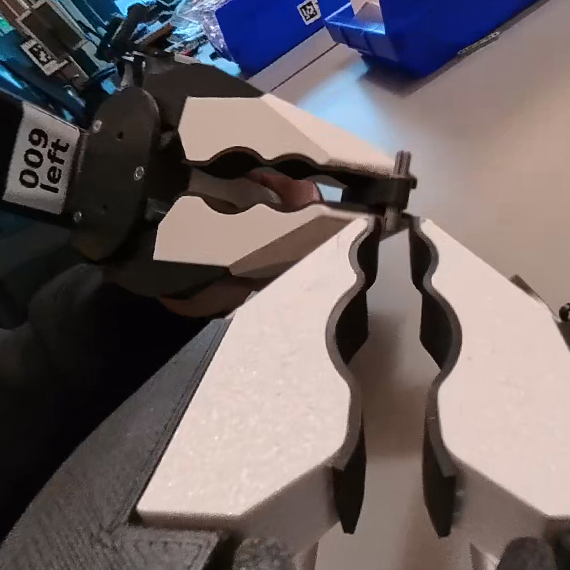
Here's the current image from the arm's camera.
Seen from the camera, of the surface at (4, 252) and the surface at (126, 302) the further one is the surface at (4, 252).
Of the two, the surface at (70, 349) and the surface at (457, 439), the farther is the surface at (70, 349).
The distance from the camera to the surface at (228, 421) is 3.1 inches.
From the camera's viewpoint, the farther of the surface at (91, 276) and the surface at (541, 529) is the surface at (91, 276).
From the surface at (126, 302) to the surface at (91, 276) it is 1.1 inches.
